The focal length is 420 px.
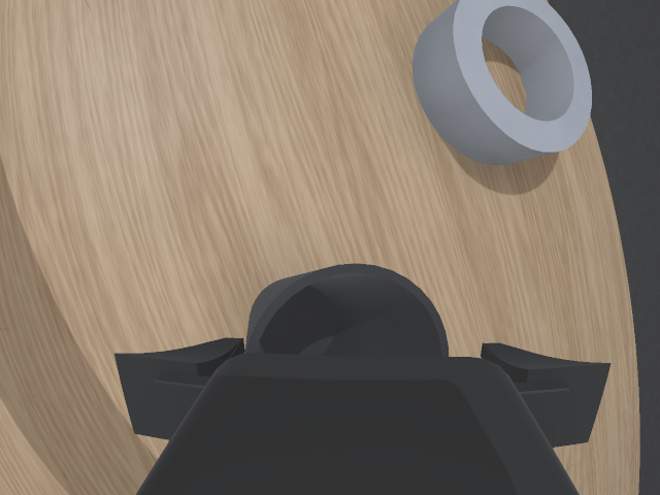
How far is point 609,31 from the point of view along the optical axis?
64.06 inches

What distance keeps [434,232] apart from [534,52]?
5.83 inches

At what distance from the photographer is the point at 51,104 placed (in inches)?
7.18

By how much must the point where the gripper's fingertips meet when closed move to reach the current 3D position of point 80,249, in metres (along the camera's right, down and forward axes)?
(-0.140, -0.038, 0.035)

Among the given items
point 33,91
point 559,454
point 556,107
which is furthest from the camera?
point 559,454

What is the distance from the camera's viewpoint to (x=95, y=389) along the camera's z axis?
19.0cm

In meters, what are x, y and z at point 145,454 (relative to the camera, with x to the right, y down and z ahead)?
(-0.103, 0.113, 0.196)

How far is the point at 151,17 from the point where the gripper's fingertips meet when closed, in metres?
0.207

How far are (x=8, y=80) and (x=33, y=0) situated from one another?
0.052m

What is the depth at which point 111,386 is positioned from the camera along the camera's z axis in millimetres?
193

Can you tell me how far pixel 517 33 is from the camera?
0.238m

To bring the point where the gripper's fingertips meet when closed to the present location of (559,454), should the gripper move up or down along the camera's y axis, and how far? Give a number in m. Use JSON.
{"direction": "down", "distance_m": 0.135}

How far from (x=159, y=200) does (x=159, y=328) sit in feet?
0.213

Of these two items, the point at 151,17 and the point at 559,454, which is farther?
the point at 559,454

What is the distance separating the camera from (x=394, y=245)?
0.237 meters

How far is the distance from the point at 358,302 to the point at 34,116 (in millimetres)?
198

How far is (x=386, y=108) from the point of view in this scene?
0.235m

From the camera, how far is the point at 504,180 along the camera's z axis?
260 millimetres

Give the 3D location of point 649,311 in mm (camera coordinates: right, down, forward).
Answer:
(1625, 336, 1682)

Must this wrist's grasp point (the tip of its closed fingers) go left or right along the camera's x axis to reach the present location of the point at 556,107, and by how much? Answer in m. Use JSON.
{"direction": "right", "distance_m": 0.133}

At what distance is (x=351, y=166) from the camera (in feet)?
0.753

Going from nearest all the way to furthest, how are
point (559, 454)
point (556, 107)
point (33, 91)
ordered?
point (33, 91), point (556, 107), point (559, 454)

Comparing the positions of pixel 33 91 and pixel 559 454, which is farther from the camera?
pixel 559 454

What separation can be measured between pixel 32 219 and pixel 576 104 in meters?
0.322

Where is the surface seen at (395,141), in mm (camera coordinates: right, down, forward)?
(38, -62, 237)

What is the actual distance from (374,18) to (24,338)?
0.275m
